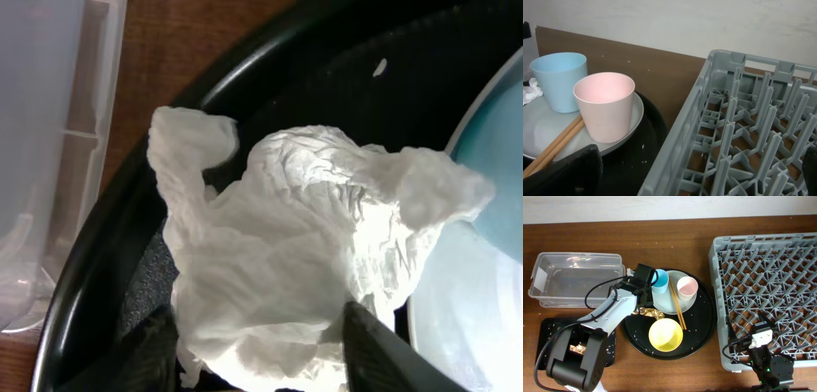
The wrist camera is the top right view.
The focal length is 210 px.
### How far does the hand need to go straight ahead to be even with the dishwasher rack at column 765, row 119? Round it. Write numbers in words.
seventeen centimetres

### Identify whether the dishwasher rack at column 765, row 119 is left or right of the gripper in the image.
right

